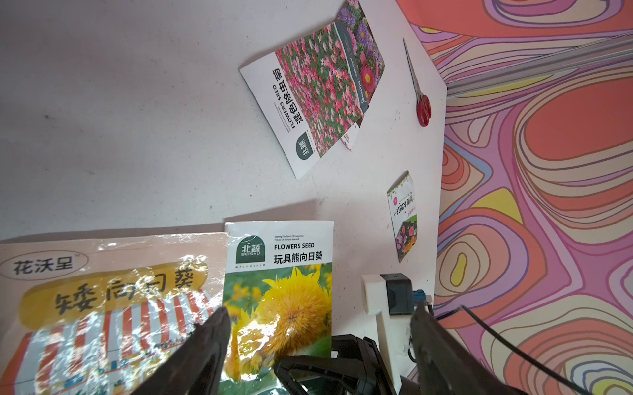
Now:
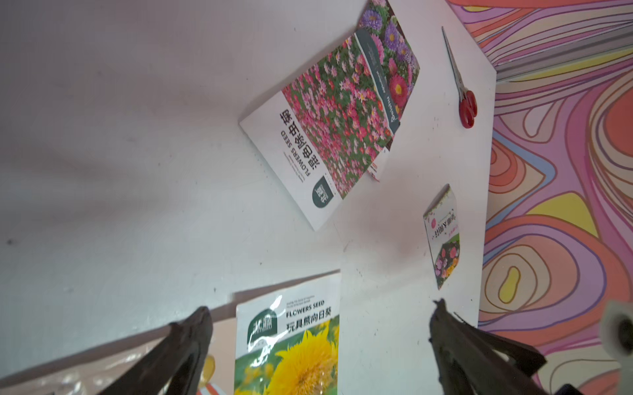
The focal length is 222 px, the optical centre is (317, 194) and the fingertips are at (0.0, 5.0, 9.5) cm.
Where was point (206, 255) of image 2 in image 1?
[205, 175]
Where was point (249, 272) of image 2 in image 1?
[240, 200]
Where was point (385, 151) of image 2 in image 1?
[356, 127]
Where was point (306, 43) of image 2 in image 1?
[295, 20]
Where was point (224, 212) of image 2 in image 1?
[222, 141]
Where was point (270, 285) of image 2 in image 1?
[258, 215]
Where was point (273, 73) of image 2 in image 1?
[268, 36]
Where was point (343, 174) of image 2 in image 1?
[321, 135]
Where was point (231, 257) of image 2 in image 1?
[226, 182]
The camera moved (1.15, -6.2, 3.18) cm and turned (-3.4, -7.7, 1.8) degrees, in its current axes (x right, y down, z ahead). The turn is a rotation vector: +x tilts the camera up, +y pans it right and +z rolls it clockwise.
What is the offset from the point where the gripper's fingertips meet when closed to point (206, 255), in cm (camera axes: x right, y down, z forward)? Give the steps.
In image 1: (205, 175)
Lens distortion: small
Corrected for the turn = (205, 175) rotated by (3.4, 7.7, -1.8) degrees = (239, 166)
Disparity in y = 166 - 255 = -89 px
Pixels from centre = 166 - 194 = -28 px
Depth = (focal length × move down - pixels from centre × move ahead) / disparity = (222 × (-6.2) - (-28) × 3.18) / (-89) = (-1376.4 - (-89.04)) / (-89) = -1287.36 / (-89) = 14.5 cm
Right of the camera ≈ -7.3 cm
Down from the camera ≈ 3.8 cm
From the fingertips = (right, down, depth) - fingertips = (-7.3, 3.8, 14.5) - (0.0, 5.0, 9.5) = (-7.3, -1.2, 5.0) cm
Would closing now pinch that exact spot? no
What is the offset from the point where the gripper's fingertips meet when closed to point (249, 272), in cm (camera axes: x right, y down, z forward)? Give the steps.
In image 1: (240, 200)
Lens distortion: small
Corrected for the turn = (240, 200) rotated by (3.4, 7.7, -1.8) degrees = (272, 189)
Disparity in y = 189 - 272 = -83 px
Pixels from centre = 189 - 194 = -5 px
Depth = (focal length × move down - pixels from centre × move ahead) / disparity = (222 × (-6.2) - (-5) × 3.18) / (-83) = (-1376.4 - (-15.9)) / (-83) = -1360.5 / (-83) = 16.4 cm
Right of the camera ≈ -5.1 cm
Down from the camera ≈ 5.5 cm
From the fingertips = (right, down, depth) - fingertips = (-5.1, 5.5, 16.4) - (0.0, 5.0, 9.5) = (-5.1, 0.5, 6.9) cm
Would closing now pinch that exact spot? no
